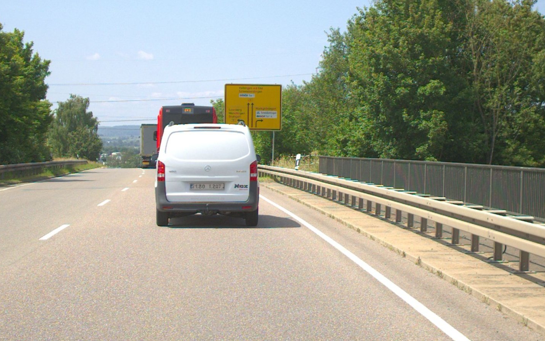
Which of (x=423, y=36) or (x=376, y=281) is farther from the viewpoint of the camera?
(x=423, y=36)

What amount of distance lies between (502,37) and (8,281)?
4182 cm

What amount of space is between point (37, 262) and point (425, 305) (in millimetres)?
6280

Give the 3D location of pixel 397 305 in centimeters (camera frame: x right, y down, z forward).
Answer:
(116, 125, 1228)

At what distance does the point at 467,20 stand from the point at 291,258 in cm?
4038

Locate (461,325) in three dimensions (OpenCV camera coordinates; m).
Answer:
(1.57, 1.27, 10.94)

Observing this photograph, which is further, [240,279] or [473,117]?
[473,117]

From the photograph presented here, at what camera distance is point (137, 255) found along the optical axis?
1754 centimetres

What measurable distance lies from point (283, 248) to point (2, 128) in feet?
188

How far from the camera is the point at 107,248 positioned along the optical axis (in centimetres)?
1908

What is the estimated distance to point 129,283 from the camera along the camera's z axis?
14.2 m

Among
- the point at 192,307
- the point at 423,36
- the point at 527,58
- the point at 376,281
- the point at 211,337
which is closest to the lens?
the point at 211,337

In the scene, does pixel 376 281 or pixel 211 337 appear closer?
pixel 211 337

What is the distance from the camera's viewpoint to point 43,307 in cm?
1207

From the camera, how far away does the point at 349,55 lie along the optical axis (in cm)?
6566

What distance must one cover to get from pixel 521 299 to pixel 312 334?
2719 mm

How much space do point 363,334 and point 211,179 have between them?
1238cm

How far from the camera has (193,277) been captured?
14743 millimetres

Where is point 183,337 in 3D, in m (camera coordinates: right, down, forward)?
(-0.70, 1.30, 10.31)

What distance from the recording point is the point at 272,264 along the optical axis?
16475 millimetres

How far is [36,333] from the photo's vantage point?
10337mm

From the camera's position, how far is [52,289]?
13521 millimetres

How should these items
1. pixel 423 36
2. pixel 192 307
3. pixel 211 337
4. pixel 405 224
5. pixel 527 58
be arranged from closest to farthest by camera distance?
pixel 211 337 → pixel 192 307 → pixel 405 224 → pixel 423 36 → pixel 527 58
